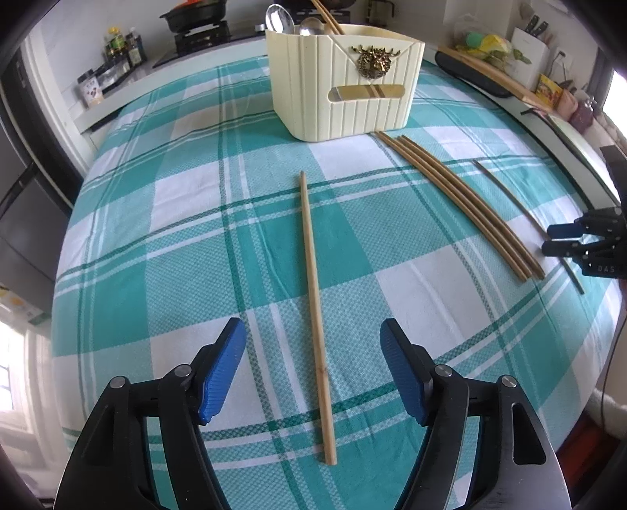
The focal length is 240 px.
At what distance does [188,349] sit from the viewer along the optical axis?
5.66 inches

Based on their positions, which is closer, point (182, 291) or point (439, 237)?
point (182, 291)

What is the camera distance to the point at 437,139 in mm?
263

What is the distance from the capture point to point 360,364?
0.462 feet

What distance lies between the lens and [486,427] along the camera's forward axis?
0.053m

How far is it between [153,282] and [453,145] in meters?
0.373

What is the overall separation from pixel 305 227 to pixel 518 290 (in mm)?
203

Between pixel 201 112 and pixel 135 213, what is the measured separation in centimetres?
21.2

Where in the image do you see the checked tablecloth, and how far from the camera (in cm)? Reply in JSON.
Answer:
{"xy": [176, 235], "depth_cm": 19.0}

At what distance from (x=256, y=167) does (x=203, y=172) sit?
6.0cm

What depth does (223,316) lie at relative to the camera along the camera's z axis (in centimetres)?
15.7

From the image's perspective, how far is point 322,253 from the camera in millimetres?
180

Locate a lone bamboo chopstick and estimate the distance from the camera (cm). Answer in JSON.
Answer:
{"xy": [315, 309], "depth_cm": 15.4}

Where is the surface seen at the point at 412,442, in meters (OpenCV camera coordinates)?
(0.065, 0.117, 0.112)

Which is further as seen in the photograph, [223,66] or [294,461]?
[223,66]

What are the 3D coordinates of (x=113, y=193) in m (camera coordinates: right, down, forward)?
(-0.254, -0.085, 0.225)

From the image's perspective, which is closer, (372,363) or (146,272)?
(372,363)

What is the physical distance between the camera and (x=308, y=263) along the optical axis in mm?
173

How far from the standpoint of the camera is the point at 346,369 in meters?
0.140
